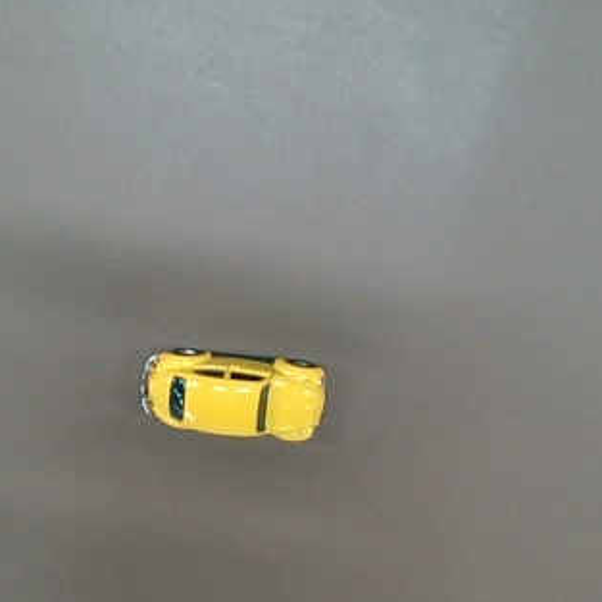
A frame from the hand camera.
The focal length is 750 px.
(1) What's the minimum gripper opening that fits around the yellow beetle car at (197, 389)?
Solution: 1.9 in
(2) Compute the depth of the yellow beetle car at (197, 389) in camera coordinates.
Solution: 16.7 in
